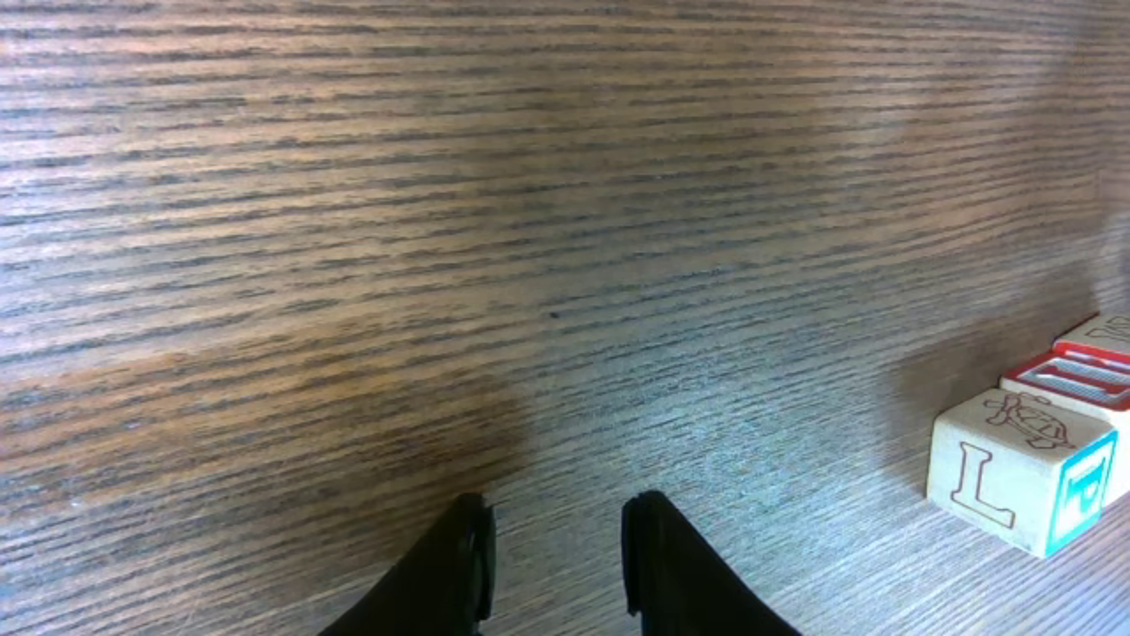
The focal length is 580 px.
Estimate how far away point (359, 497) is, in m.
0.09
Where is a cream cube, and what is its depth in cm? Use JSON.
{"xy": [1021, 453], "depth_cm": 14.4}
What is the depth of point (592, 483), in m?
0.11
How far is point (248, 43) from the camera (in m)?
0.07
